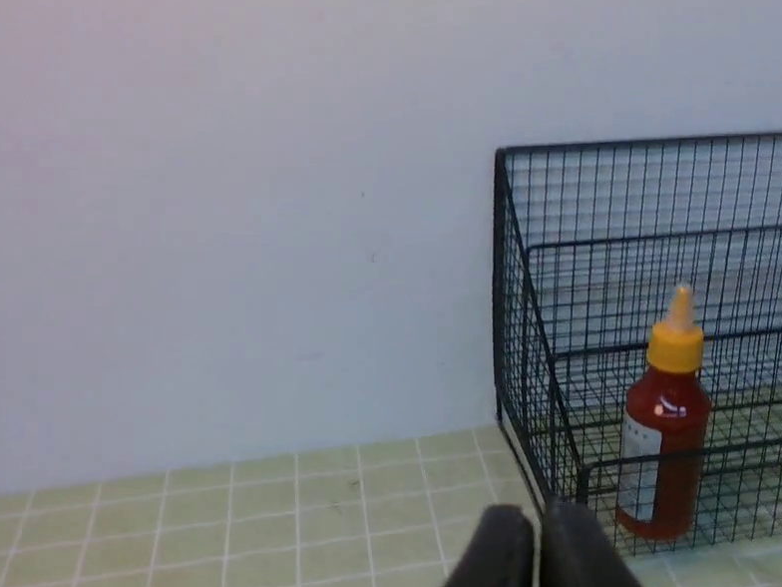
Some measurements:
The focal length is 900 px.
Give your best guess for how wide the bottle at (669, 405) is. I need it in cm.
Close to 4.9 cm.
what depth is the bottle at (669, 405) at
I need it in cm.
Close to 52.3 cm.
